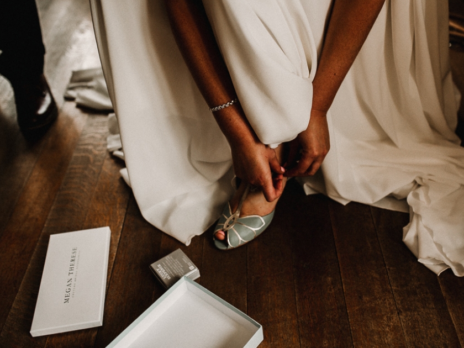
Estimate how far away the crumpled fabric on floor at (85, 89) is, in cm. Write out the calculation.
Endpoints: (64, 96), (109, 96)
Actual span ≈ 18.3 cm
Span in pixels = 109 - 64 = 45 px
Focal length ≈ 410 px
Depth = focal length × actual span / span in pixels = 410 × 18.3 / 45 = 166.7 cm
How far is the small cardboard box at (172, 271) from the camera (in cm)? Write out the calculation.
Endpoints: (159, 280), (192, 261)
Actual span ≈ 9.2 cm
Span in pixels = √((192 - 159)² + (280 - 261)²) = 38 px
Depth = focal length × actual span / span in pixels = 410 × 9.2 / 38 = 99.3 cm
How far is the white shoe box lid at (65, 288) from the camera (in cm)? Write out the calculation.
Endpoints: (74, 231), (64, 332)
Actual span ≈ 24.5 cm
Span in pixels = √((74 - 64)² + (332 - 231)²) = 101 px
Depth = focal length × actual span / span in pixels = 410 × 24.5 / 101 = 99.5 cm
